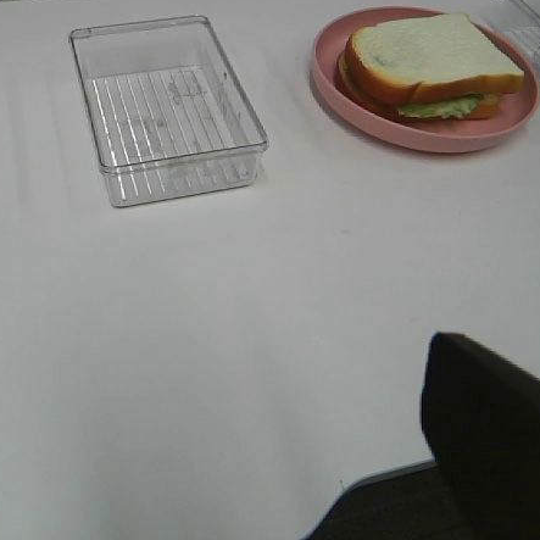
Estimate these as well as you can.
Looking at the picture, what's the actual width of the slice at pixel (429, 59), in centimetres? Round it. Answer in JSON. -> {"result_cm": 13}
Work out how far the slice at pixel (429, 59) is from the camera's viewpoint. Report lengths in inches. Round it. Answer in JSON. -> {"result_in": 21}
